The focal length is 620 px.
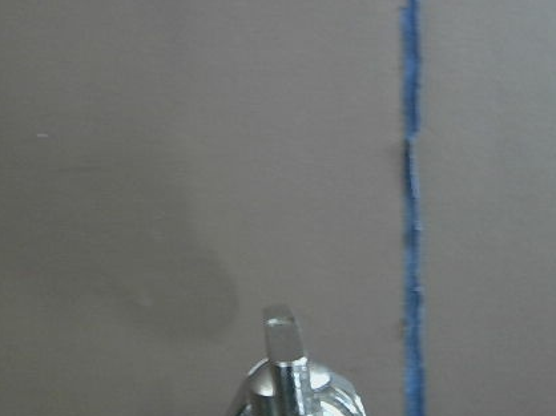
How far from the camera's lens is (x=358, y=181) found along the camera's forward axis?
0.895ft

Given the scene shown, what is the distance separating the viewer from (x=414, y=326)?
0.926ft

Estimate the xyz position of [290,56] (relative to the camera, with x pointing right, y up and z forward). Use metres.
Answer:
(0.005, 0.066, 0.265)

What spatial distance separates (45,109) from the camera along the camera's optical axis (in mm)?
257

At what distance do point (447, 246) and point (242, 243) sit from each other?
92 mm

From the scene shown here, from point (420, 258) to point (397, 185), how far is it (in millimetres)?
35

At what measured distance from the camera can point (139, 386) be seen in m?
0.272

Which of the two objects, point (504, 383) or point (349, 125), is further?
point (504, 383)

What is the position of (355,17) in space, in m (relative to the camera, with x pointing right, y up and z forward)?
(0.034, 0.084, 0.268)

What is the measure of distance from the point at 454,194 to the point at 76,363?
0.596 feet

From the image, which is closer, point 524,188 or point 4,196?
point 4,196

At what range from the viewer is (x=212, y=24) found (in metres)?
0.261

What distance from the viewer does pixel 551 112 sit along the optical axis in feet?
0.934

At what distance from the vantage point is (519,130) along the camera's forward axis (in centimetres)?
28.2

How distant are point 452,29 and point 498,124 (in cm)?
4.7

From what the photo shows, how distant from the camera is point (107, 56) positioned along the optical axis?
25.7 cm

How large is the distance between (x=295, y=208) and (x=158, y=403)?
104 mm

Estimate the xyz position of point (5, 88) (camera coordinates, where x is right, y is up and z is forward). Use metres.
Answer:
(-0.114, 0.050, 0.256)

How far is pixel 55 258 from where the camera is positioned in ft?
0.866

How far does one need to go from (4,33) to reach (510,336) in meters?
0.261
